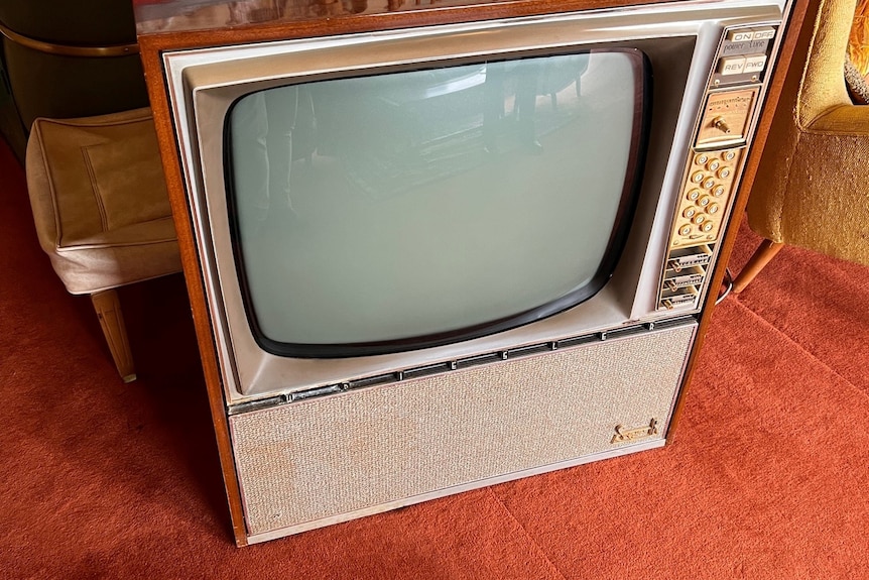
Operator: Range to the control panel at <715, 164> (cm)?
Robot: 148.7cm from the camera.
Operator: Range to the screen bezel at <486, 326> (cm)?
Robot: 159.7cm from the camera.
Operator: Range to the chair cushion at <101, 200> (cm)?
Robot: 181.1cm from the camera.
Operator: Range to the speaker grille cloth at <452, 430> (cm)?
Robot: 168.1cm from the camera.
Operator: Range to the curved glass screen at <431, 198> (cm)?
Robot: 141.9cm from the camera.
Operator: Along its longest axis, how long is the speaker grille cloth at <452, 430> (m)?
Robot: It measures roughly 0.617m.
